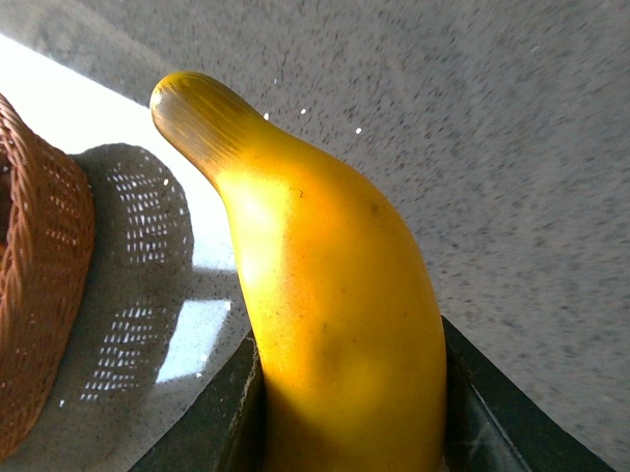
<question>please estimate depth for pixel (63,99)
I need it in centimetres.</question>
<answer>37.2 centimetres</answer>
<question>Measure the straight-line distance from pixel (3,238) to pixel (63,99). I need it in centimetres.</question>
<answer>13.3 centimetres</answer>
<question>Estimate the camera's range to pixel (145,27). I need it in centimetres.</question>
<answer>33.6 centimetres</answer>
